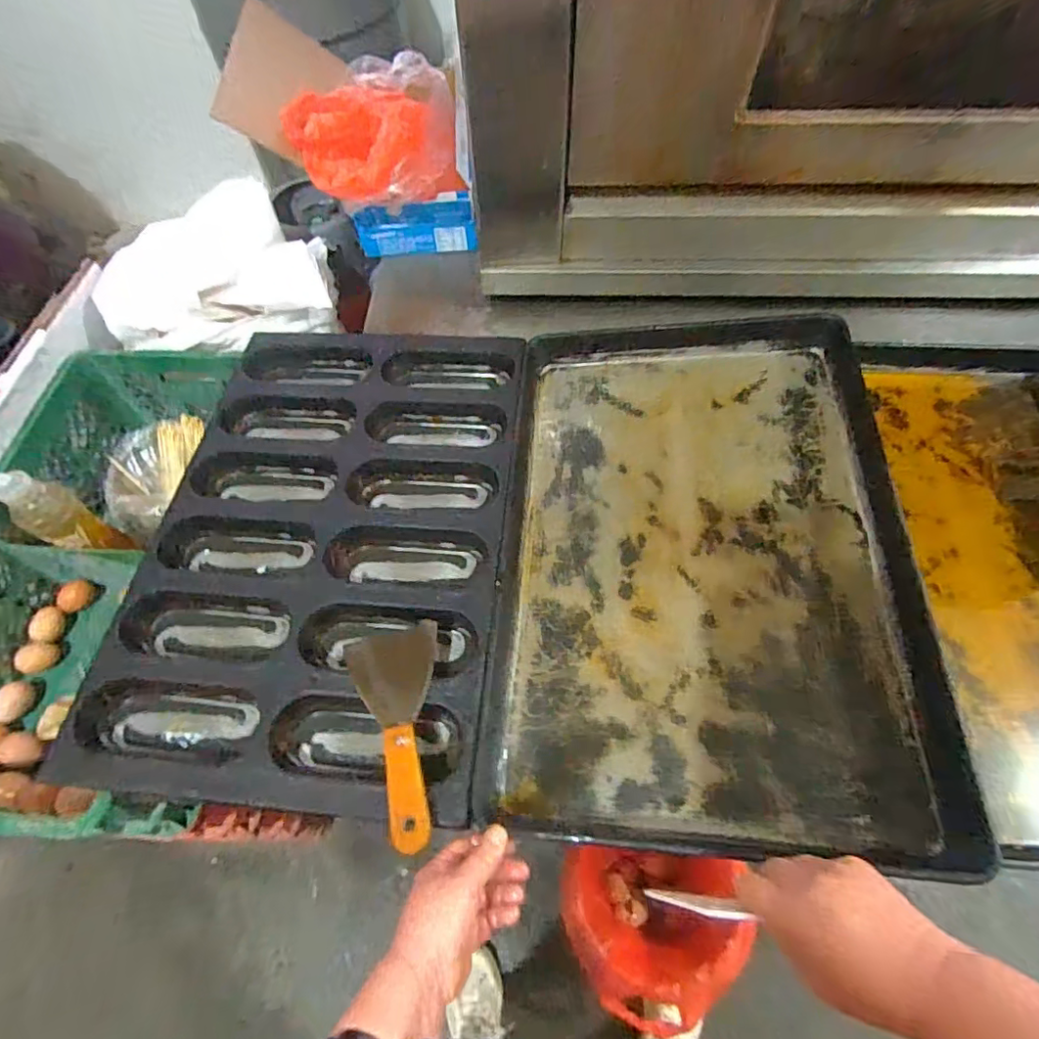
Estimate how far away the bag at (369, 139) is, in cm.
90.8
